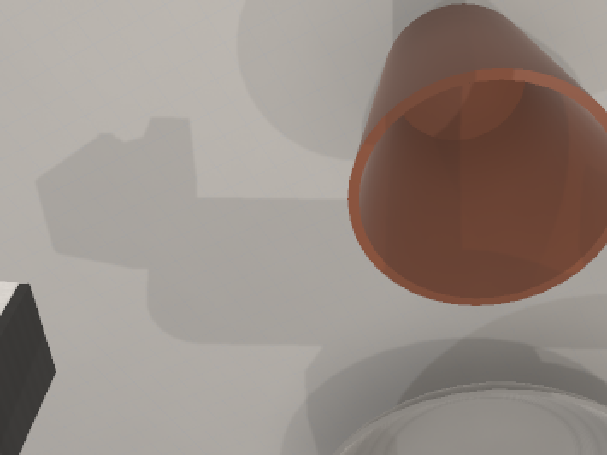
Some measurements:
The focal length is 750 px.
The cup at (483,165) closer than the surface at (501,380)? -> yes
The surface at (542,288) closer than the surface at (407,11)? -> yes
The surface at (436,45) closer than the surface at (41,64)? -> yes
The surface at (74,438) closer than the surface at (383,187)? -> no
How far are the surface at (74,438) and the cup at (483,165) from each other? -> ~0.254m
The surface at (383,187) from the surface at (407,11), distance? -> ~0.064m
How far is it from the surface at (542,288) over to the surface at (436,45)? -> ~0.075m
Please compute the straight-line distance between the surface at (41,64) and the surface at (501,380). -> ~0.237m
